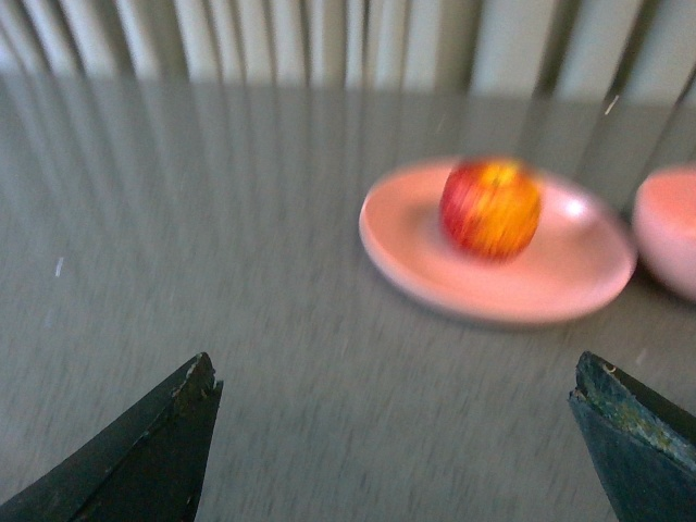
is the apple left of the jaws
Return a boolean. False
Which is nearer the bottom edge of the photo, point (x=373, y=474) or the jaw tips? Point (x=373, y=474).
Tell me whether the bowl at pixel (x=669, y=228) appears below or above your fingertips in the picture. Above.
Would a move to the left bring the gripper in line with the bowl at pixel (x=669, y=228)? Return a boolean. False
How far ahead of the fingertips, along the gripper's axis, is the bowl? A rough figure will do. 17 cm.
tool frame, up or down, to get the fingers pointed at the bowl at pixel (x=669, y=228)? Down.
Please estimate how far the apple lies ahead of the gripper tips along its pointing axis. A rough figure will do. 19 cm.
